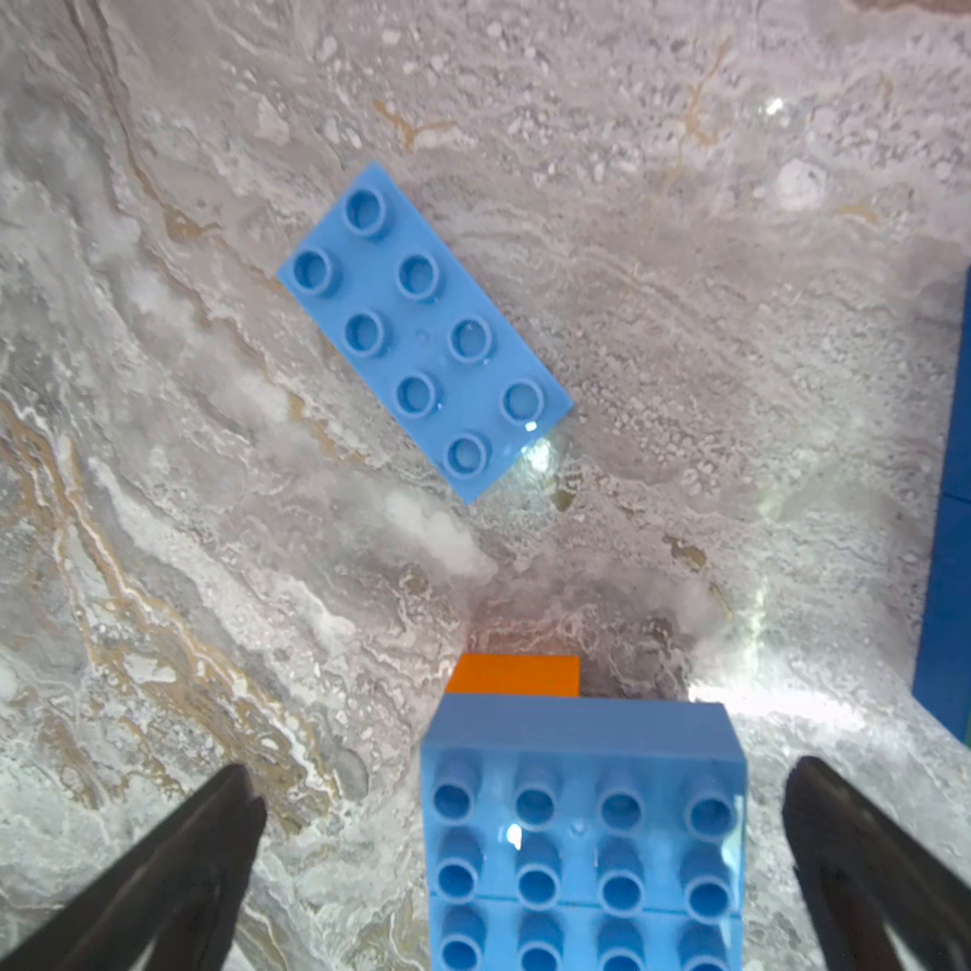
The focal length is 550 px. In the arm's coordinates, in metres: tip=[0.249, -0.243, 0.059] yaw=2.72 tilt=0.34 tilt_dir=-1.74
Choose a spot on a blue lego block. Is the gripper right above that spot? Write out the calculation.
Blue lego block: at (579, 839)
Going straight down, the gripper lands at: (528, 747)
Gap right in the picture ≈ 0.010 m
Gap up in the picture ≈ -0.015 m
Picture right, in the arm's axes = (cos(yaw), sin(yaw)) = (cos(2.72), sin(2.72)) = (-0.912, 0.409)
Picture up, in the arm's axes = (-sin(yaw), cos(yaw)) = (-0.409, -0.912)
Move = gap right · picture right + gap up · picture up = 0.010 · (-0.912, 0.409) + (-0.015) · (-0.409, -0.912) = (-0.003, 0.018) m
New position = tip + move = (0.249, -0.243) + (-0.003, 0.018) = (0.246, -0.225) m
Length of the move = √((-0.003)² + 0.018²) = 0.018 m
Lined up (within 0.02 m)? 0.018 < 0.02, so yes
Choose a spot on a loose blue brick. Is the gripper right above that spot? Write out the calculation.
Loose blue brick: at (426, 333)
Going straight down, the gripper lands at: (528, 747)
Gap right in the picture ≈ -0.023 m
Gap up in the picture ≈ 0.075 m
Picture right, in the arm's axes = (cos(yaw), sin(yaw)) = (cos(2.72), sin(2.72)) = (-0.912, 0.409)
Picture up, in the arm's axes = (-sin(yaw), cos(yaw)) = (-0.409, -0.912)
Move = gap right · picture right + gap up · picture up = -0.023 · (-0.912, 0.409) + 0.075 · (-0.409, -0.912) = (-0.010, -0.078) m
New position = tip + move = (0.249, -0.243) + (-0.010, -0.078) = (0.239, -0.321) m
Length of the move = √((-0.010)² + (-0.078)²) = 0.079 m
Lined up (within 0.02 m)? 0.079 ≥ 0.02, so no
